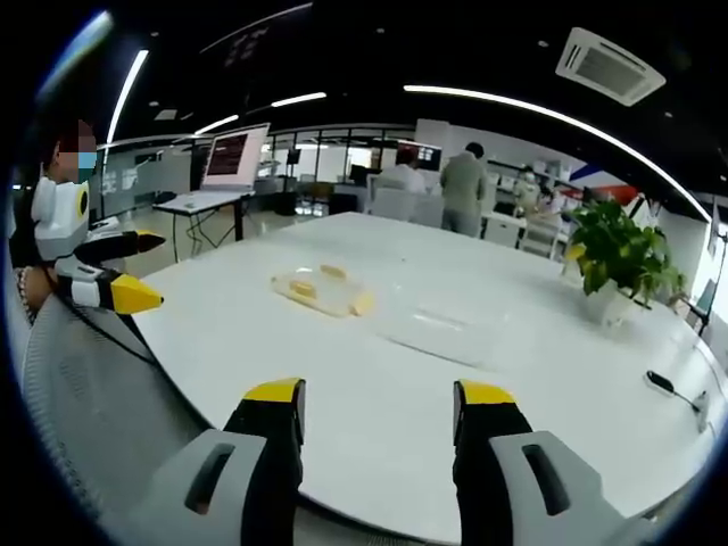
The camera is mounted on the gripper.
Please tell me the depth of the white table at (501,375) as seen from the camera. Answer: It's about 28.4 cm away.
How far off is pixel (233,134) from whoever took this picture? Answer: About 68.8 cm.
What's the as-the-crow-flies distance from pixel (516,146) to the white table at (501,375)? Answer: Approximately 597.2 cm.
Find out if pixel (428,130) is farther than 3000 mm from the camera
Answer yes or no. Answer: Yes
